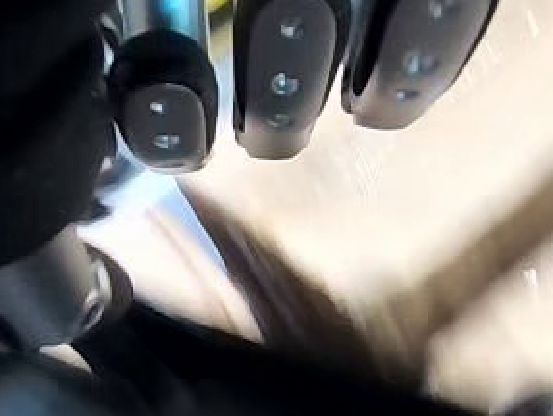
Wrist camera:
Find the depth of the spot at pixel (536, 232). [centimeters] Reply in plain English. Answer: Around 17.0 centimetres.
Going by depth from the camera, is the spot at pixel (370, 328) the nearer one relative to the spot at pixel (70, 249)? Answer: no
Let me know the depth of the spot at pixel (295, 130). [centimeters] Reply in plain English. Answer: It's about 9.6 centimetres away.
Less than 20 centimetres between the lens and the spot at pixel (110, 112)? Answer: yes
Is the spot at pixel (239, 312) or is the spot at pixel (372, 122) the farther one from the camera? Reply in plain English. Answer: The spot at pixel (239, 312) is further away.
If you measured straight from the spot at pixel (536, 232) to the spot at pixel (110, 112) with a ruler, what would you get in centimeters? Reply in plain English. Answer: About 13.4 centimetres, straight-line.
